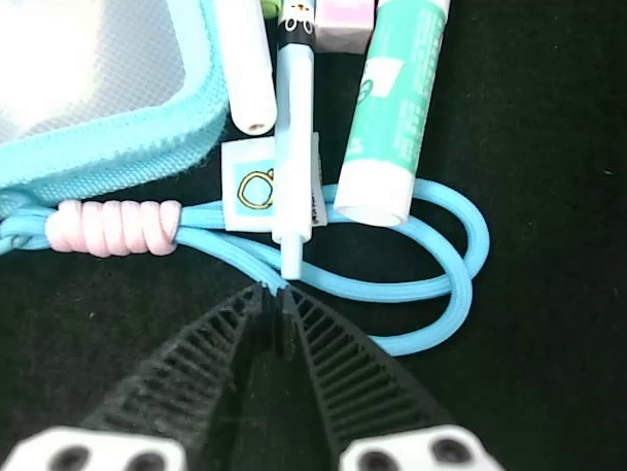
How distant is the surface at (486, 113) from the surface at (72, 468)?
Around 5 inches.
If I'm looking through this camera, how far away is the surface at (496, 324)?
6 inches or so.
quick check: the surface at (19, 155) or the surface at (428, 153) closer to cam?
The nearer one is the surface at (19, 155).
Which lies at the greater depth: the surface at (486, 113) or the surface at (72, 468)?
The surface at (486, 113), it's more distant.
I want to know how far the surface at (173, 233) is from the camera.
5 inches, roughly.
